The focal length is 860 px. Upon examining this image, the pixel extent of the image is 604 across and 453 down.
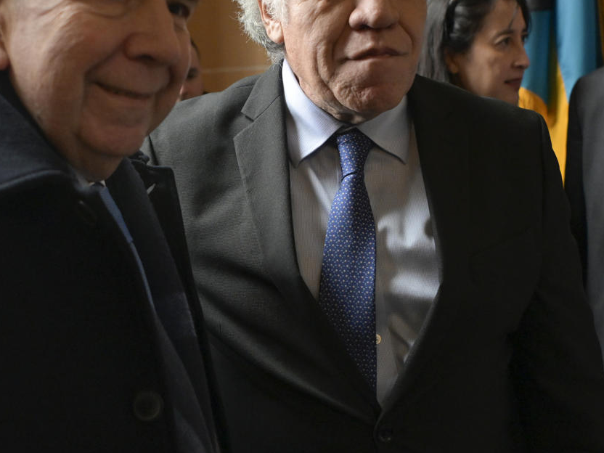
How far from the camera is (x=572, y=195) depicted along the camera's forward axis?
2.42 metres

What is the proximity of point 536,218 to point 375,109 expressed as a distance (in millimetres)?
315

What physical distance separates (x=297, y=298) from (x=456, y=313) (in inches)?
9.2

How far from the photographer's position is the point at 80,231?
0.89 metres

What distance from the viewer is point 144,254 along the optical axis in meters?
1.06

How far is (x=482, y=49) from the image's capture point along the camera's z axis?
8.46 ft

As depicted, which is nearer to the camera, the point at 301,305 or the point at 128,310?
the point at 128,310

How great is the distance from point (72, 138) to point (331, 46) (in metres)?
0.60

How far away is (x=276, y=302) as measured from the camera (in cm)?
130

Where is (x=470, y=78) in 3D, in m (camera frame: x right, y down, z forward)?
(0.50, -0.44, 2.58)

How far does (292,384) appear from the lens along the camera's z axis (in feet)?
4.18

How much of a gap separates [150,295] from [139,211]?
0.12 meters

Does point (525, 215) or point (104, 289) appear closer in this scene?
point (104, 289)

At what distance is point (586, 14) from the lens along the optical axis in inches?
127

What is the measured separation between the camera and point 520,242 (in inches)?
53.9

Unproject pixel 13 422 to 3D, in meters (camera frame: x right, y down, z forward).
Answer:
(-0.28, 0.19, 0.82)

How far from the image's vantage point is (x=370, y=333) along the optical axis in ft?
4.30

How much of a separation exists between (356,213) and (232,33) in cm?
223

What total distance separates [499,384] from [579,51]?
2.15 metres

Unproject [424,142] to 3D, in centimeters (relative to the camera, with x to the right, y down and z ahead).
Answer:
(19, -13, 139)

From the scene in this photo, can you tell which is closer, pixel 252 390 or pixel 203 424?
pixel 203 424
